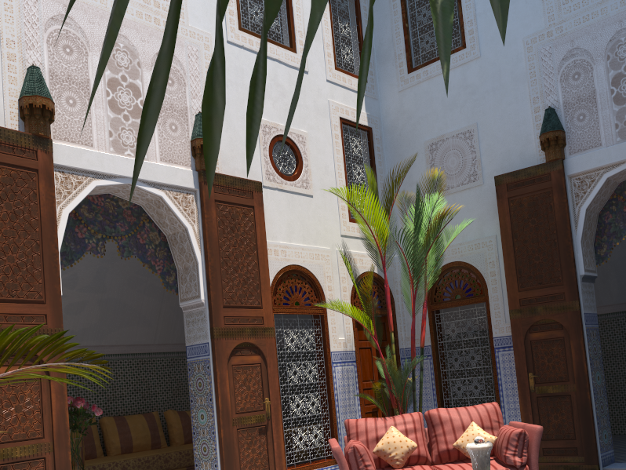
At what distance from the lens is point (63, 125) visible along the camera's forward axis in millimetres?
4409

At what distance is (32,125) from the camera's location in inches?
165

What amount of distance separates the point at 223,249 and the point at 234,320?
521mm

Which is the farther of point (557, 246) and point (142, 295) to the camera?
point (142, 295)

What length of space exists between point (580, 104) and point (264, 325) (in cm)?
301

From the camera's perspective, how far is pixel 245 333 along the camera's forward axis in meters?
4.98

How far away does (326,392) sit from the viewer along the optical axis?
5583mm

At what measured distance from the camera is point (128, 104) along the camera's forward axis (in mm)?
4789

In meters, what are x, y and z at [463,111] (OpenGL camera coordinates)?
(1.34, 1.08, -6.25)

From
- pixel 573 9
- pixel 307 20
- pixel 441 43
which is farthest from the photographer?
pixel 307 20

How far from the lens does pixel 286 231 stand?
562 cm

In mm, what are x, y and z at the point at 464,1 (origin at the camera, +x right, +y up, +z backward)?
(1350, 2042, -6357)

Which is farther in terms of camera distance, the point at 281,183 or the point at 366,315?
the point at 281,183

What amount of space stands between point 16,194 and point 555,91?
13.4ft

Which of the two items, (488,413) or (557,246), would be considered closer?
(488,413)

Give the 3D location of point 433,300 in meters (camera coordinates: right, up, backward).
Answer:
(1.11, -0.60, -6.28)

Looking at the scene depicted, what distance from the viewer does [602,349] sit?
7342mm

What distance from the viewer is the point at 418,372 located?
6273 millimetres

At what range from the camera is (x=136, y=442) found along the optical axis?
6436mm

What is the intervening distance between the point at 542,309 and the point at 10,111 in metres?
3.99

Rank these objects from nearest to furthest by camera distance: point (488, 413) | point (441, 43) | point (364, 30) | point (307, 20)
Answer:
point (441, 43) → point (488, 413) → point (307, 20) → point (364, 30)

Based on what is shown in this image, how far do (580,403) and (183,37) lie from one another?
4.04 metres

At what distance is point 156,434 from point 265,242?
2587mm
